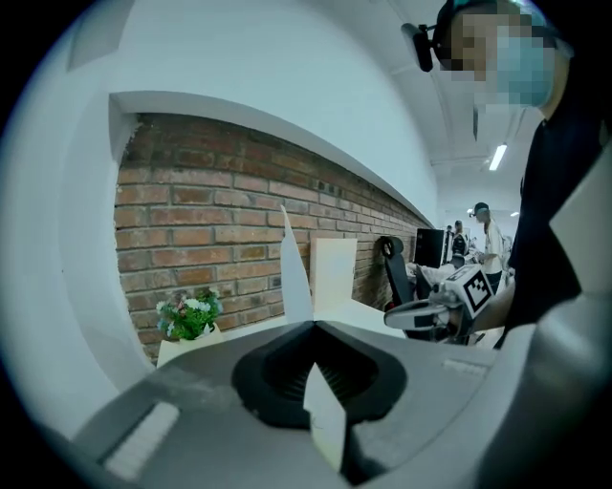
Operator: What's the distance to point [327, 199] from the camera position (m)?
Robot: Somewhere near 0.657 metres.
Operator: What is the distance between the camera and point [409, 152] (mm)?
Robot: It's 1047 millimetres away.
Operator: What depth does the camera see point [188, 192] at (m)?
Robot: 0.323 metres, roughly.
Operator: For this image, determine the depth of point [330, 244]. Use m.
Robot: I'd say 0.579 metres.
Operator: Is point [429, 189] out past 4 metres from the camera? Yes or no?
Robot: No
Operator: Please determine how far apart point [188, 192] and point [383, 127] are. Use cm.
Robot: Looks like 106.0 centimetres.
